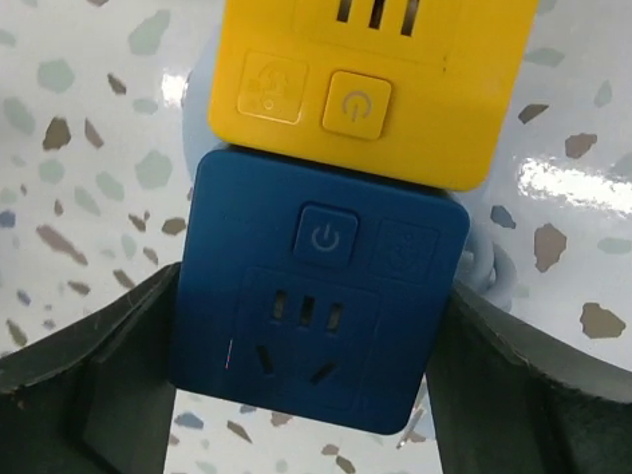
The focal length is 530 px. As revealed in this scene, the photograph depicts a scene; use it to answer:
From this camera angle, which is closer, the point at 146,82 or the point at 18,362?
the point at 18,362

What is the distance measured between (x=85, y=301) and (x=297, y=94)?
0.743 feet

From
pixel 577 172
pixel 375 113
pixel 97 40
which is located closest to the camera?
pixel 375 113

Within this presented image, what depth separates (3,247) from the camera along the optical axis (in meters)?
0.279

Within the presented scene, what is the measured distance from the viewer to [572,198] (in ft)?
0.640

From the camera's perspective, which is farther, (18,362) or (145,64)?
(145,64)

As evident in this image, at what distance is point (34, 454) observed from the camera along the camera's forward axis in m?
0.065

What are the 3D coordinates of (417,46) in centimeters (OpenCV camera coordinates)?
(1.9, -3.6, 9.9)

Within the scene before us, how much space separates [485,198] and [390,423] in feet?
0.360

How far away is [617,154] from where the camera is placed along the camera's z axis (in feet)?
0.603

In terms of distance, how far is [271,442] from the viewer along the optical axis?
0.298 meters

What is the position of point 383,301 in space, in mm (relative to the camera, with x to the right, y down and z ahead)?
(15, 14, 115)

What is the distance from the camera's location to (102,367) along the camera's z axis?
0.084 m

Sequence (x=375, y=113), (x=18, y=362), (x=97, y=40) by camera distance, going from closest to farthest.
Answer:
(x=18, y=362)
(x=375, y=113)
(x=97, y=40)

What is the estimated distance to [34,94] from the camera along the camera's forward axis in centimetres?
23.0

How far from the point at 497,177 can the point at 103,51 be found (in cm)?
16.6

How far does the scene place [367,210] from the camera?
0.109 metres

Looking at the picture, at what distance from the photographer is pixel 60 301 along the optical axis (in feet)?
0.944

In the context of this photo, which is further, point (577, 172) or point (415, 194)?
point (577, 172)

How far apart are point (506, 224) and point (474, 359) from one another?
121mm

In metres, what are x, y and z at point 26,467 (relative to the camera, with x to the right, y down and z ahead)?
(-0.036, 0.028, 0.064)

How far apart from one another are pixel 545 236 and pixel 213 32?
15.0cm

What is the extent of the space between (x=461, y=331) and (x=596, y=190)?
11.8cm
